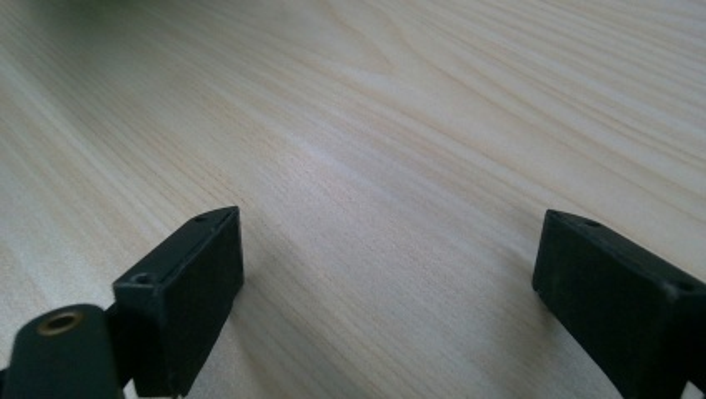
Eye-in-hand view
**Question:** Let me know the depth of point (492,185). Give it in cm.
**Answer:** 11.7

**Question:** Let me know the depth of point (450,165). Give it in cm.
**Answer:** 12.1

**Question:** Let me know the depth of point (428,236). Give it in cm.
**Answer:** 10.9

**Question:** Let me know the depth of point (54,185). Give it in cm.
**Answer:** 11.9

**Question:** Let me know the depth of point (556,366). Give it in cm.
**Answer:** 9.2

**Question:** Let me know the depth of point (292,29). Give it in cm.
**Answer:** 15.5

